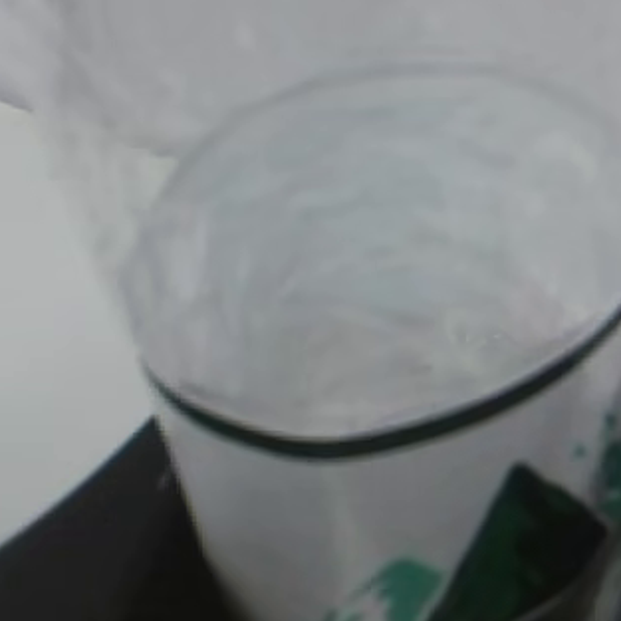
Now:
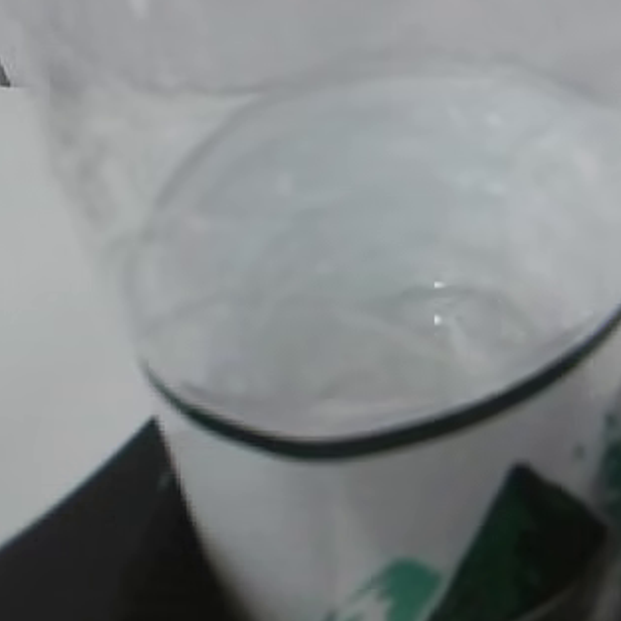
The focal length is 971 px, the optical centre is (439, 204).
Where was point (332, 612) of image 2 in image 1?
moved
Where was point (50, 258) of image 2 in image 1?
[62, 305]
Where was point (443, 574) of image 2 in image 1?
moved
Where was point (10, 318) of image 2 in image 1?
[12, 356]
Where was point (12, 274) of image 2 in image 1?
[23, 311]
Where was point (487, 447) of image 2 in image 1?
moved
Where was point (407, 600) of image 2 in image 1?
moved
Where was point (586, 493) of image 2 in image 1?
on the gripper
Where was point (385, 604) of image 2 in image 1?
moved
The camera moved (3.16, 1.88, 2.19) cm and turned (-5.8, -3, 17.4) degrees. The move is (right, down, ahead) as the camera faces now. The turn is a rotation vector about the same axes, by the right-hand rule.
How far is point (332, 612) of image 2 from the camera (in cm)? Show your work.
Same point in image 1: it moved, so can't triangulate
Depth by eye ≈ 8.4 cm
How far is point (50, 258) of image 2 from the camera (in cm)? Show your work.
Same point in image 1: (62, 305)
Lens distortion: small
With the camera's turn undone = (62, 305) rotated by (5.8, 3, -17.4) degrees = (154, 304)
Parallax in x = 154 - 50 = 104 px
Pixels from centre = 154 - 439 = -285 px
Depth = (focal length · move right - pixels from centre · move ahead) / parallax = (971 · 3.16 - (-285) · 2.19) / 104 = (3068.36 - (-624.15)) / 104 = 3692.51 / 104 = 35.5 cm
